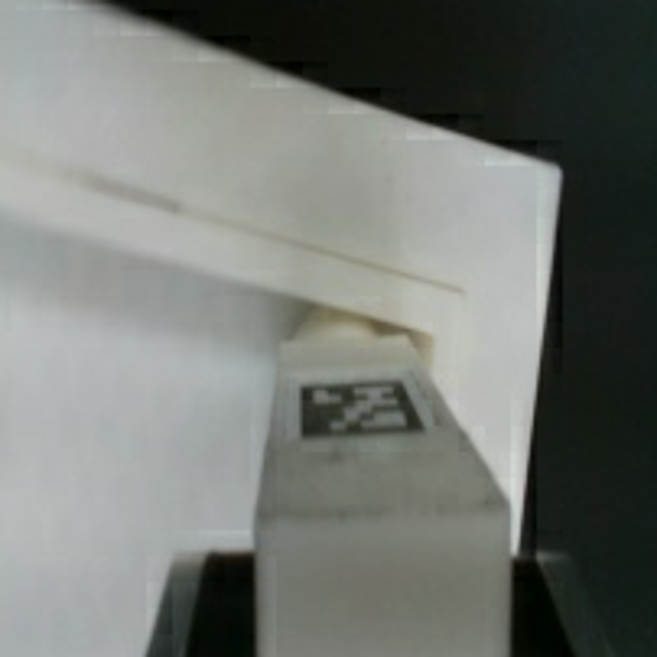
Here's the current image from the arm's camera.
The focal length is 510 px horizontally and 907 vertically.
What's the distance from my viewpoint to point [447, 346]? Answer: The camera is 0.127 meters from point [447, 346].
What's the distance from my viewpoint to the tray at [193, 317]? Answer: The camera is 0.148 meters from the tray at [193, 317].
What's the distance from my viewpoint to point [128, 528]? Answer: The camera is 0.153 meters from point [128, 528].
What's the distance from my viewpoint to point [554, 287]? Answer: The camera is 0.156 meters from point [554, 287].
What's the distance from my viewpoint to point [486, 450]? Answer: The camera is 0.130 meters from point [486, 450].
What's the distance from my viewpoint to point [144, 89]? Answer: The camera is 0.116 meters from point [144, 89].
